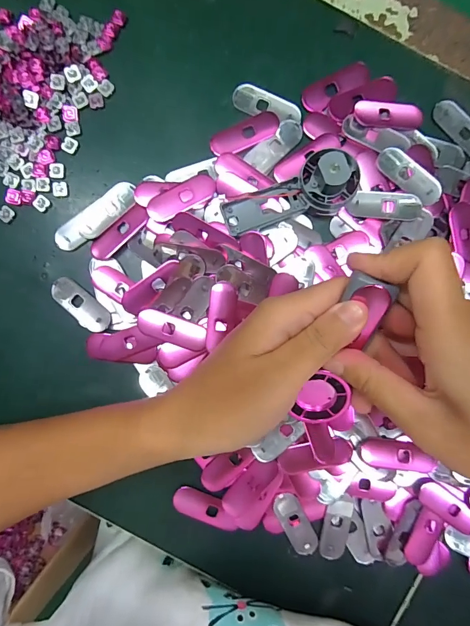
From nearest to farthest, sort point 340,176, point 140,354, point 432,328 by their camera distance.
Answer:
1. point 432,328
2. point 340,176
3. point 140,354

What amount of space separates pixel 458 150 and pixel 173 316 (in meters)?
0.23

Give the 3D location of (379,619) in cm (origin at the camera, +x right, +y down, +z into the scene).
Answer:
(10.3, 21.9, 25.8)

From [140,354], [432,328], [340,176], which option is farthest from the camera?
[140,354]

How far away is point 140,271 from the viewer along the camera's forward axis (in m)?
0.26

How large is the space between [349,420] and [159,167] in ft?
0.72

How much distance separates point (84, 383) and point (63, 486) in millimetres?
71

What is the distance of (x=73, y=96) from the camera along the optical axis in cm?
26.3

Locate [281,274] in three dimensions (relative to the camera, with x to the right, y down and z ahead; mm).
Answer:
(31, -26, 248)

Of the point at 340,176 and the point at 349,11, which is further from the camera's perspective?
the point at 349,11

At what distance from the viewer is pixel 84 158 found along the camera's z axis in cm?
26.5

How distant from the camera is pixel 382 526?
257mm

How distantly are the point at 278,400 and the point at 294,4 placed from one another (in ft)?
0.92

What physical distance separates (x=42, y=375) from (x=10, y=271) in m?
0.08

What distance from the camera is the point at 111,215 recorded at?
0.853 feet

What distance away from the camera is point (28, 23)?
0.26 meters

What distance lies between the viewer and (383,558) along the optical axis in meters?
0.26

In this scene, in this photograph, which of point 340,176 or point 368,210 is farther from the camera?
point 368,210

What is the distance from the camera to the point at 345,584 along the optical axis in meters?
0.26

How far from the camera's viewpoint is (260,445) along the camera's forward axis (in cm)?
25.2

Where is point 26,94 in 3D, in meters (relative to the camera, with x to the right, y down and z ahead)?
(-0.145, -0.152, 0.259)

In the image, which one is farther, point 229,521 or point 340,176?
point 229,521

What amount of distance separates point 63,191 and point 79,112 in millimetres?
57
